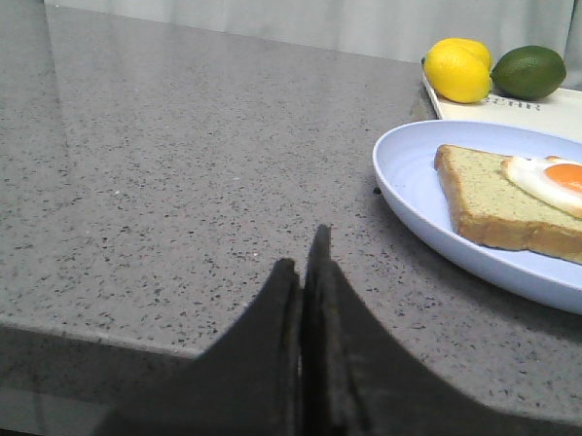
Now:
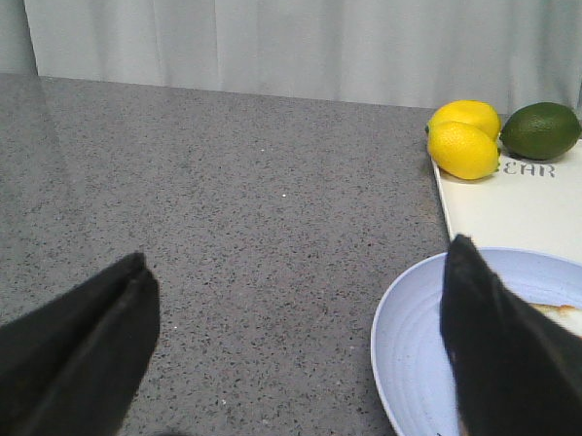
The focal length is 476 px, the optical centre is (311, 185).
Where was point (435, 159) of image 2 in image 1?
[430, 79]
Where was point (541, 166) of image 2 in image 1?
[527, 104]
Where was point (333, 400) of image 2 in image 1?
[333, 207]
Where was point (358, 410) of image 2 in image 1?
[357, 215]
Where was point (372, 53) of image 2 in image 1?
[372, 3]
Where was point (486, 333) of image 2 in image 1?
on the gripper
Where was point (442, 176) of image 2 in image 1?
[436, 95]
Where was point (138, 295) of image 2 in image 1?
on the gripper
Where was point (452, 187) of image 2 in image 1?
[444, 106]
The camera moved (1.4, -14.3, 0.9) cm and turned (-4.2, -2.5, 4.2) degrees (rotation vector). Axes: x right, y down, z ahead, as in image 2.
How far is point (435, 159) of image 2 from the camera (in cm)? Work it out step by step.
Match in image 1: (430, 79)
Lens distortion: small
Corrected for the turn = (430, 79) rotated by (4.2, 2.5, -4.2) degrees = (445, 31)
Parallax in y = 31 - 159 = -128 px
Pixels from centre = 31 - 185 = -154 px
Depth = (focal length * move down - pixels from centre * move ahead) / parallax = (476 * (-14.3) - (-154) * 0.9) / (-128) = (-6806.8 - (-138.6)) / (-128) = -6668.2 / (-128) = 52.1 cm
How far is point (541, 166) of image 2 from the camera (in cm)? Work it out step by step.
Match in image 1: (527, 104)
Lens distortion: small
Corrected for the turn = (527, 104) rotated by (4.2, 2.5, -4.2) degrees = (548, 48)
Parallax in y = 48 - 166 = -118 px
Pixels from centre = 48 - 185 = -137 px
Depth = (focal length * move down - pixels from centre * move ahead) / parallax = (476 * (-14.3) - (-137) * 0.9) / (-118) = (-6806.8 - (-123.3)) / (-118) = -6683.5 / (-118) = 56.6 cm
